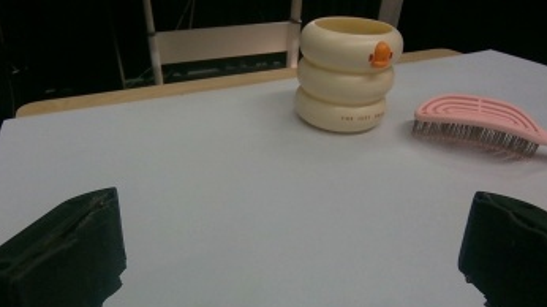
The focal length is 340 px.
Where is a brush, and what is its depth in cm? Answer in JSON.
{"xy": [478, 122], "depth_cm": 33.4}
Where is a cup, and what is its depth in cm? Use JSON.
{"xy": [350, 72], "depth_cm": 32.6}
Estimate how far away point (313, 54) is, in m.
0.333
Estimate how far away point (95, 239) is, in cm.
7.5
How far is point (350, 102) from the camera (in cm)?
34.2
